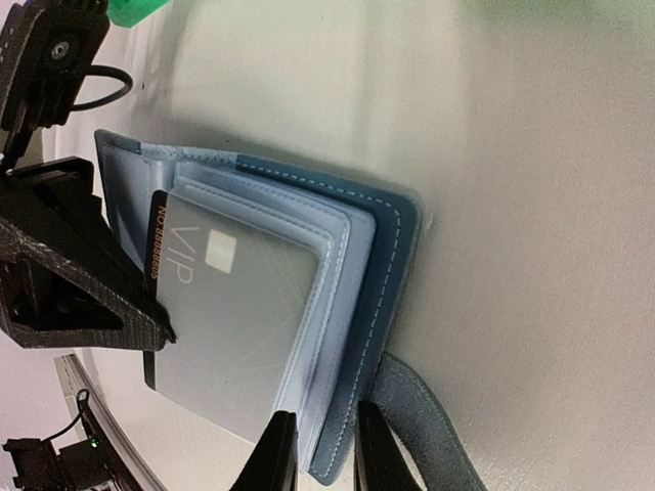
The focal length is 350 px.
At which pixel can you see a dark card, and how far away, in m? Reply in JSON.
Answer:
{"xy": [155, 261], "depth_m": 0.104}

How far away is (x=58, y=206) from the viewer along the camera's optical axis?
0.11 m

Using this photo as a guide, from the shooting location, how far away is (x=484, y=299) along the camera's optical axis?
7.0cm

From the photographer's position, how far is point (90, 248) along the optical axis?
0.11 m

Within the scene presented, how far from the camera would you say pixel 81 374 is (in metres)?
0.41

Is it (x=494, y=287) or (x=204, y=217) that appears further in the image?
(x=204, y=217)

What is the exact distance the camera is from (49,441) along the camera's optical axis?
0.31 meters

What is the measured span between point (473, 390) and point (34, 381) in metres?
0.64

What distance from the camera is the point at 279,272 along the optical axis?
0.09 m

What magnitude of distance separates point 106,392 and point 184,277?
12.84 inches

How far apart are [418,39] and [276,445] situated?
0.10m

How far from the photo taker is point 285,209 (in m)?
0.09

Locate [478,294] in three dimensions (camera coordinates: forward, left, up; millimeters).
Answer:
(71, -35, -10)

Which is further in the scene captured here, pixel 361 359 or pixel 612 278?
pixel 361 359

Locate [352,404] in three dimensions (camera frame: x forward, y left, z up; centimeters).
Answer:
(9.0, -0.9, -4.3)

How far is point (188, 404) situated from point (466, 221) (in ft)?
0.37

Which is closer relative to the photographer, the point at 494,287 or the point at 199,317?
the point at 494,287

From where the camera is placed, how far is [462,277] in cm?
7.3
